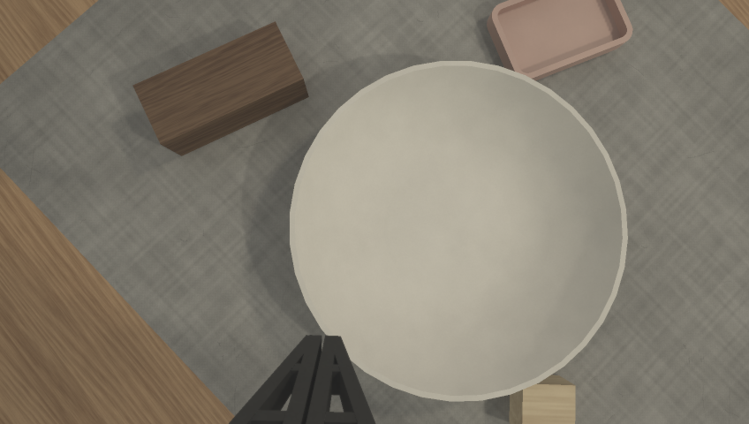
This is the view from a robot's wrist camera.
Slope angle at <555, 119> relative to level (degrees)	56
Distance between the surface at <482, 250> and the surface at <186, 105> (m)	0.19
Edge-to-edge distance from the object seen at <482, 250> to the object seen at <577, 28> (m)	0.03
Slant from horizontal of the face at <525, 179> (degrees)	29
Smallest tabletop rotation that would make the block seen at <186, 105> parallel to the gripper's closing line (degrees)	28
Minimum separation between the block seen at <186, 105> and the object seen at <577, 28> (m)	0.13
